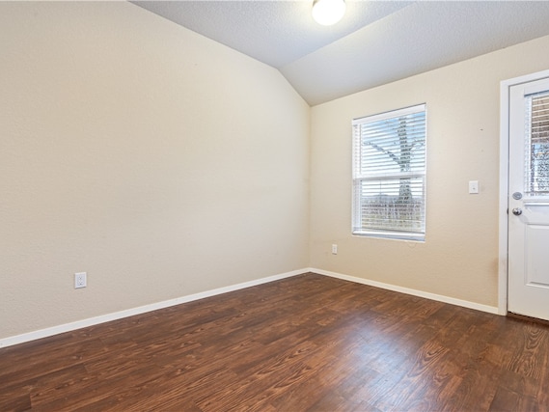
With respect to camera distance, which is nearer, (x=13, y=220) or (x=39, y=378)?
(x=39, y=378)

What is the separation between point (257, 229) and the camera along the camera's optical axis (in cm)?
328

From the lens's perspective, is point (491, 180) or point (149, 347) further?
point (491, 180)

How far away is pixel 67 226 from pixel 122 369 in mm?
1118

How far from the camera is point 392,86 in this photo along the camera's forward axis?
10.1 ft

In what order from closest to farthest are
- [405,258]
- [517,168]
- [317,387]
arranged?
[317,387]
[517,168]
[405,258]

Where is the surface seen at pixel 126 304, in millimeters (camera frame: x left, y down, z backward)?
(1229, 820, -2355)

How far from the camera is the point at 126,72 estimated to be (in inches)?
91.5

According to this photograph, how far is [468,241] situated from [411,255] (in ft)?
1.76

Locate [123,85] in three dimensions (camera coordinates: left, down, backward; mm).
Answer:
(1229, -985, -2310)

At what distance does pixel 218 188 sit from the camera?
9.60ft

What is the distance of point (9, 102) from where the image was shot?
1.85 m

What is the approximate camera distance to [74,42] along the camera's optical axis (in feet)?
6.84

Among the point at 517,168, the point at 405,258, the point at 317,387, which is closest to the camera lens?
the point at 317,387

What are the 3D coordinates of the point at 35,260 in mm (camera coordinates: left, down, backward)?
(1653, 380, -1959)

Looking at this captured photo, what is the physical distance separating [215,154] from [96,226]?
1.25m

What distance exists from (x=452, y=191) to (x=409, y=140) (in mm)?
700

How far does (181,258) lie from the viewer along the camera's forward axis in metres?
2.67

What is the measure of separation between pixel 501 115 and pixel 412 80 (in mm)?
910

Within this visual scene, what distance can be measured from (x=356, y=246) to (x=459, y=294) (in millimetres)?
1130

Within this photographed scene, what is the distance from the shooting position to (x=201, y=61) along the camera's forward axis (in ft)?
9.09

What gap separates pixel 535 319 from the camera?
2.24 m

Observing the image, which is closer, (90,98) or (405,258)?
(90,98)
